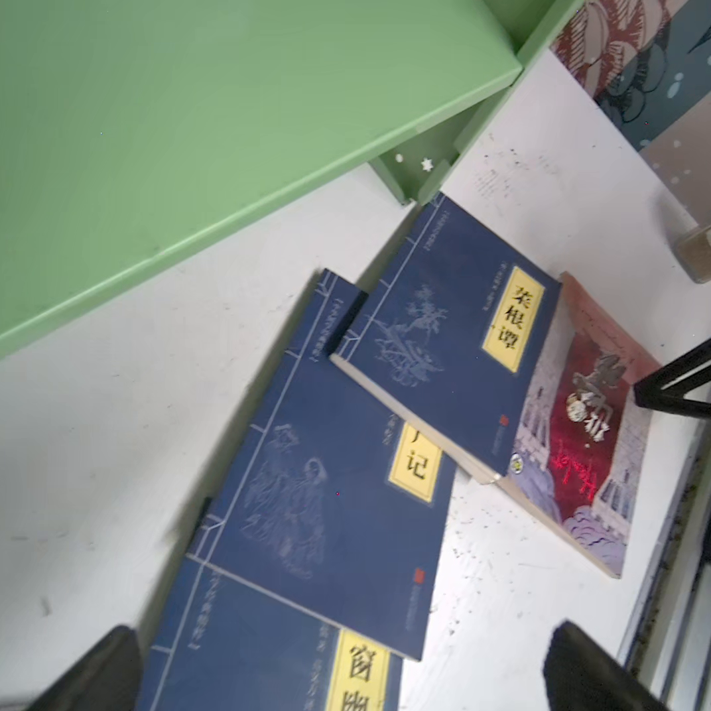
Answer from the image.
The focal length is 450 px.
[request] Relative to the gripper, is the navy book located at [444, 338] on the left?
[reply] no
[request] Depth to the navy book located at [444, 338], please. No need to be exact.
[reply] It's roughly 30cm from the lens.
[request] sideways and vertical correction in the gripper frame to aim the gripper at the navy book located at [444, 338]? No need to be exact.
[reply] It's 7cm right and 2cm down.
